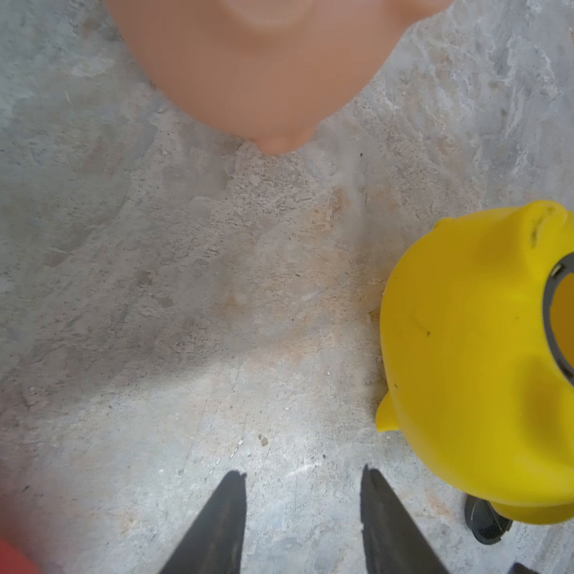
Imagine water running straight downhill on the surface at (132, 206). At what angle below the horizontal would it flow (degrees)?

0

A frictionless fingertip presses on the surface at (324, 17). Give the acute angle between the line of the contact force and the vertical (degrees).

52

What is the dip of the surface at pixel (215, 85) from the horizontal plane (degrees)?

83

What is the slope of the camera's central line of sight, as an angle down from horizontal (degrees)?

74

